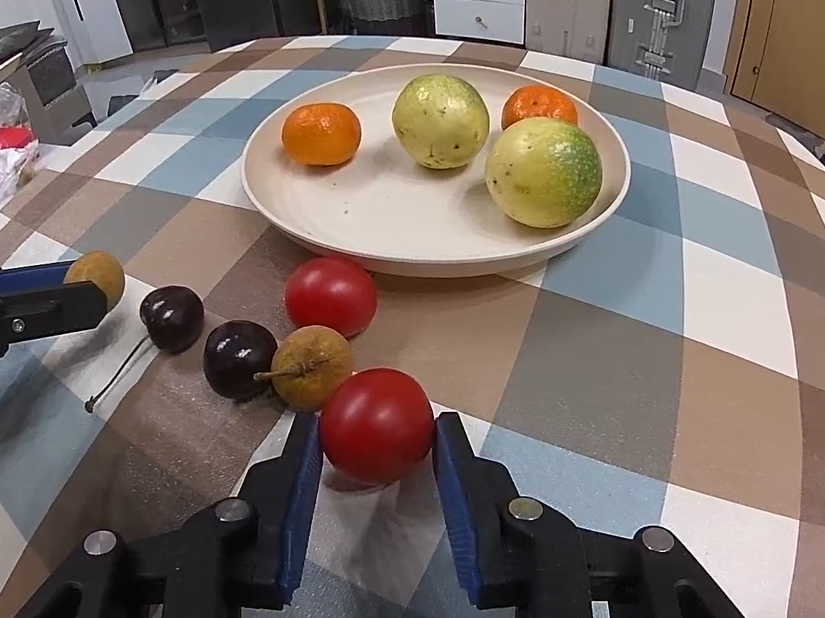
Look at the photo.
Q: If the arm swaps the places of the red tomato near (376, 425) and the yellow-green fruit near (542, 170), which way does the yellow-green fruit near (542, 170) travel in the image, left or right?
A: Left.
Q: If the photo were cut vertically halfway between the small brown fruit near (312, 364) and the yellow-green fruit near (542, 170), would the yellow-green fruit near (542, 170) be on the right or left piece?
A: Right.
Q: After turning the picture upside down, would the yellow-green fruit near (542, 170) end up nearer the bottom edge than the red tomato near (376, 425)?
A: Yes.
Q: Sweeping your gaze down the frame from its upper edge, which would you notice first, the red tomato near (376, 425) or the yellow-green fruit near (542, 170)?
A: The yellow-green fruit.
